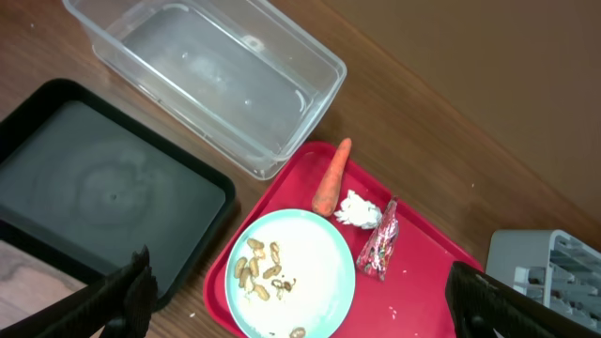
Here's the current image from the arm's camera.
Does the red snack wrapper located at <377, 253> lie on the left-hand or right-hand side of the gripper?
right

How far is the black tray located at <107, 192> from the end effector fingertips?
about 386 mm

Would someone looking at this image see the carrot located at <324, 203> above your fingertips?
yes

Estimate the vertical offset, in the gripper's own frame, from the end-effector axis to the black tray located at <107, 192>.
down by 126 mm

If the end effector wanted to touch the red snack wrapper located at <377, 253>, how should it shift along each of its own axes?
right by 119 mm, down by 257 mm and forward by 303 mm

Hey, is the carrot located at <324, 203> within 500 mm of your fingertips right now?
yes

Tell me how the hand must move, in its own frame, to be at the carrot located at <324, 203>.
right by 34 mm, down by 170 mm and forward by 312 mm

